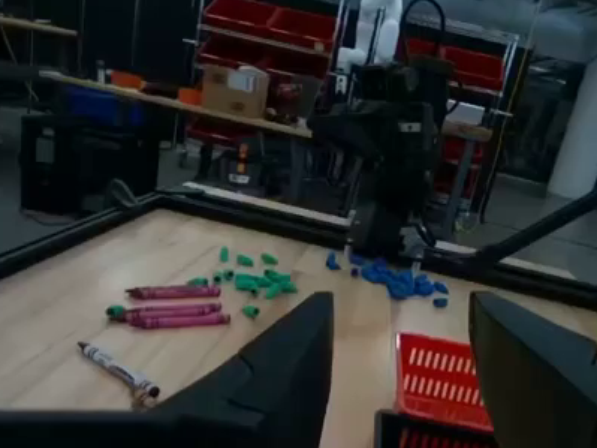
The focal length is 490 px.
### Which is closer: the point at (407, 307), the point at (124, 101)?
point at (407, 307)

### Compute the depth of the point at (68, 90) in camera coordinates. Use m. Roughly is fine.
3.3

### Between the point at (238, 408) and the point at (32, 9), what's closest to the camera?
point at (238, 408)

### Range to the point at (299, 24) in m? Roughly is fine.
3.7

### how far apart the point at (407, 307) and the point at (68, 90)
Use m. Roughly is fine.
3.3

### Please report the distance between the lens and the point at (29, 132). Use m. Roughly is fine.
3.0

